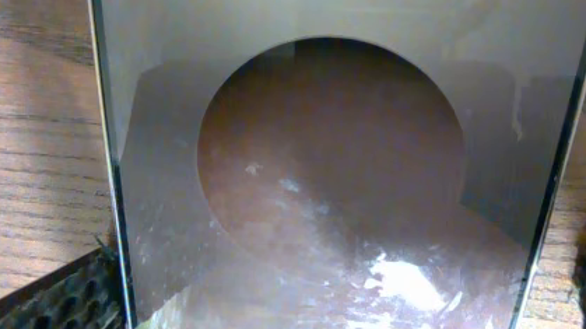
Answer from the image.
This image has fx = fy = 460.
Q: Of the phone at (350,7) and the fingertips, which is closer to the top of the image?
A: the phone at (350,7)
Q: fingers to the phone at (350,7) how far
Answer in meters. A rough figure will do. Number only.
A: 0.06
